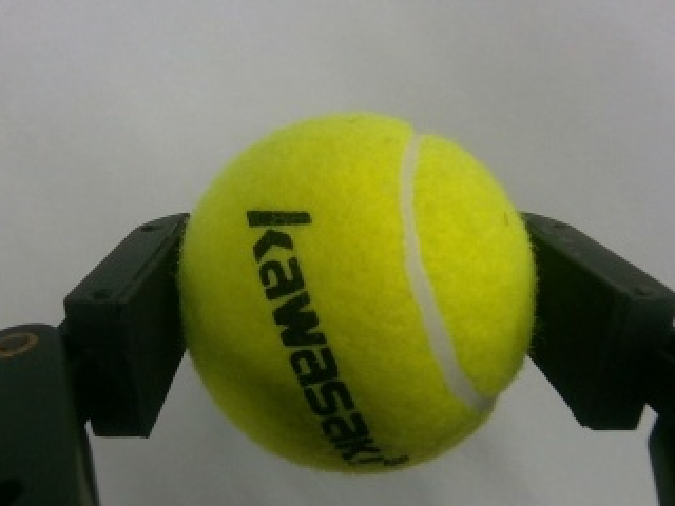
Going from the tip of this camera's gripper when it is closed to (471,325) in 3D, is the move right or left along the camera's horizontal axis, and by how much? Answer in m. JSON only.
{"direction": "right", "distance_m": 0.017}

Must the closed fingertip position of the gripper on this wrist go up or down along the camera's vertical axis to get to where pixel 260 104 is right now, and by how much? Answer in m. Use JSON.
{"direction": "up", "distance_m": 0.059}

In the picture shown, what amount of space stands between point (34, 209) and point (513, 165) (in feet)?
0.53

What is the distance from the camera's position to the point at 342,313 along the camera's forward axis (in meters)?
0.07

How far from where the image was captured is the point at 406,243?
67 millimetres

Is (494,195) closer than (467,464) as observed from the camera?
Yes

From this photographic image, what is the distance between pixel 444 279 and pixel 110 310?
50 mm

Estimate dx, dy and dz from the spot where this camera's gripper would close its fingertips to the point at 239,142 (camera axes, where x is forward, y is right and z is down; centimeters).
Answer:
(4.0, -3.6, -4.6)

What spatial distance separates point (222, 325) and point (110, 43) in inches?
5.04

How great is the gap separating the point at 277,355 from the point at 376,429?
2.0 centimetres

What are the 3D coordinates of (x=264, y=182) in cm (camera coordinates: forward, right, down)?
(7.3, -1.2, -1.1)

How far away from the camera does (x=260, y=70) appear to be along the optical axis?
155 mm

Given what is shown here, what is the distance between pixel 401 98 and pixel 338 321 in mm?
112

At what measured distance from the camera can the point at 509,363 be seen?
7.7 centimetres

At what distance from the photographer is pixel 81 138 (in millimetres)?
149

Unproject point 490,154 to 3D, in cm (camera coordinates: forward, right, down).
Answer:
(15.8, 5.2, -3.3)

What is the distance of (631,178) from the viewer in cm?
16.1

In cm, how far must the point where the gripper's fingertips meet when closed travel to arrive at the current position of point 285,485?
7.9

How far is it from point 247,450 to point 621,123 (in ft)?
0.55

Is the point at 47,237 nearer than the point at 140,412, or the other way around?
the point at 140,412

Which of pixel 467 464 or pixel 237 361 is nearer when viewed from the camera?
pixel 237 361

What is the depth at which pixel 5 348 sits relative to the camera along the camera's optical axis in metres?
0.07

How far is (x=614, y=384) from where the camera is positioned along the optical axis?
0.08 meters

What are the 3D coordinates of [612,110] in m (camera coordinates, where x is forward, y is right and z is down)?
(0.162, 0.095, -0.049)

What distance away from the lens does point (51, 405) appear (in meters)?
0.06
